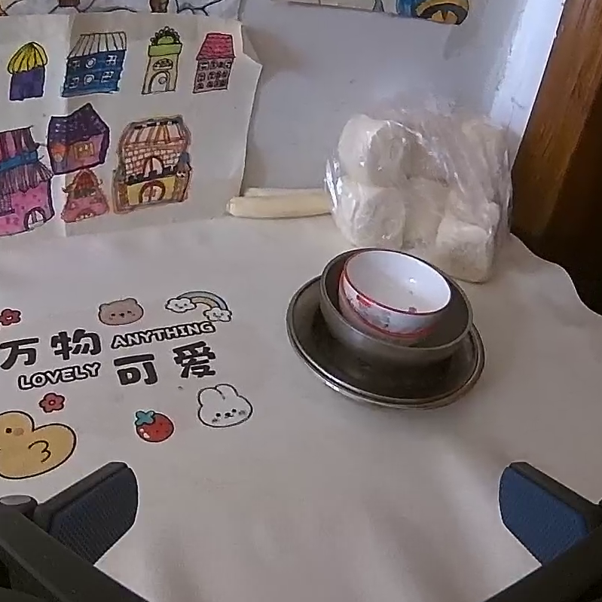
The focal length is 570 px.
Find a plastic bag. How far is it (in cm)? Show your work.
Location: (423, 181)
Opposite edges: (333, 153), (507, 210)
Apparent span = √((507 − 333)² + (210 − 153)²) = 183 px
Physical span ≈ 19.6 cm
Distance = focal length × physical span / apparent span = 570 × 19.6 / 183 = 61.0 cm
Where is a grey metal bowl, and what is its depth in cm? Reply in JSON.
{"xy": [452, 328], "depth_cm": 43.9}
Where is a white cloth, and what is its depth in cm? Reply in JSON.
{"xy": [322, 508], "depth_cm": 36.1}
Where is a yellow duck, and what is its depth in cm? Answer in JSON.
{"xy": [25, 450], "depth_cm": 34.9}
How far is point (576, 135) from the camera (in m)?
0.599
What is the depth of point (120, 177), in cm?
53.6
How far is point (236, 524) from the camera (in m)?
0.341
